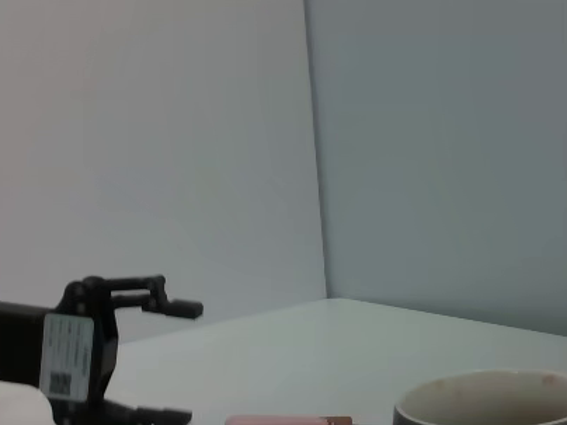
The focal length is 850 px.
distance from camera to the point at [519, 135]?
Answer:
79.4 cm
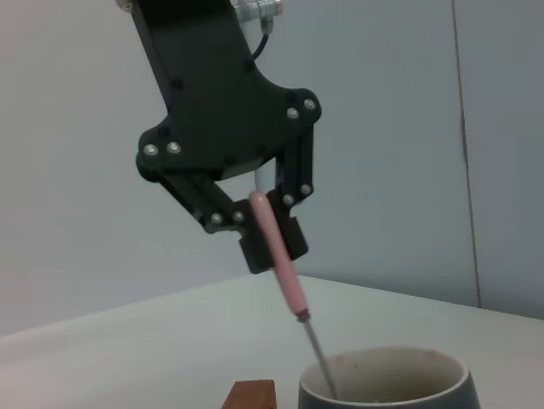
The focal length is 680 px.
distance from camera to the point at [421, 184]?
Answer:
79.7 cm
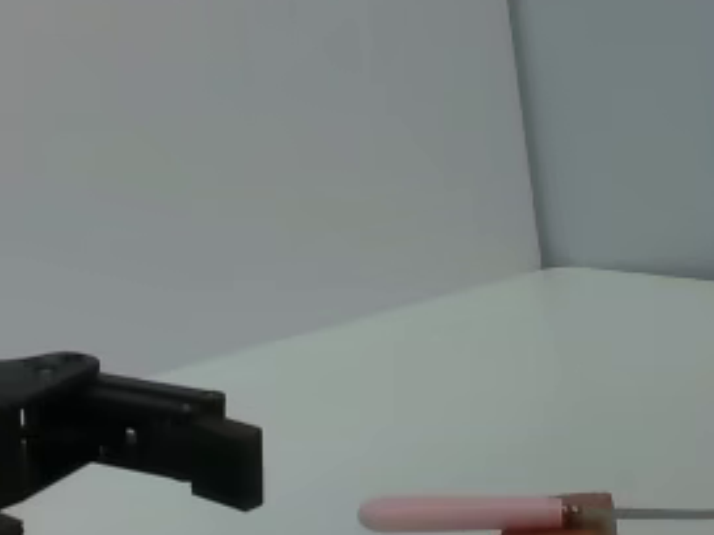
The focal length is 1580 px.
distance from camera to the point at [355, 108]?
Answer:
95.1 cm
